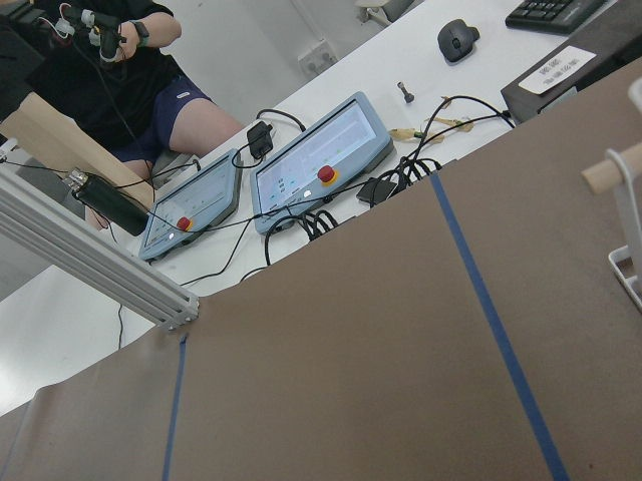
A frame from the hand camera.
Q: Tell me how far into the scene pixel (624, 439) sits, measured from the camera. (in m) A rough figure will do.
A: Roughly 0.30 m from the viewpoint.
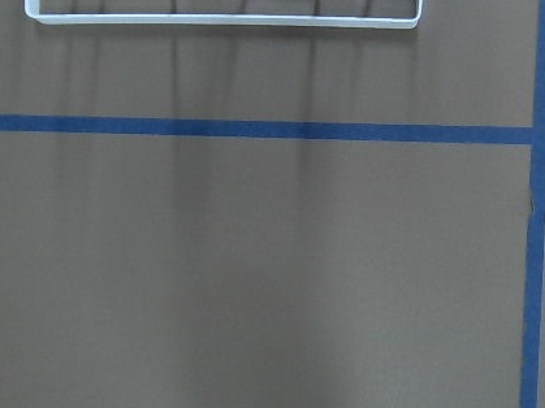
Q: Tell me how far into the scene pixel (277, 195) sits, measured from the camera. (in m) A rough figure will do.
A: Roughly 0.35 m from the viewpoint.
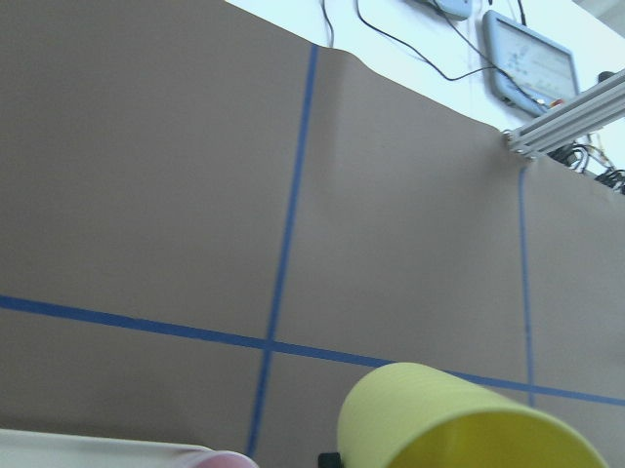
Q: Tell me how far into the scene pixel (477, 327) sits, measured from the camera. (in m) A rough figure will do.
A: Roughly 0.60 m from the viewpoint.
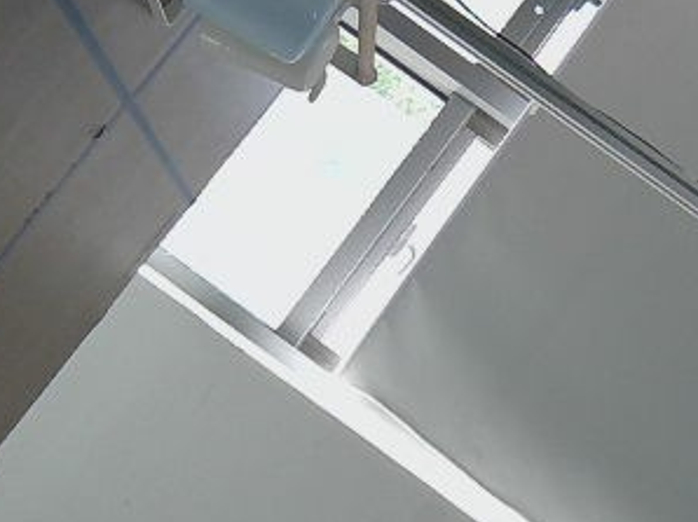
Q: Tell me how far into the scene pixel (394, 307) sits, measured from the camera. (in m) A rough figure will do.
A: Roughly 2.59 m from the viewpoint.
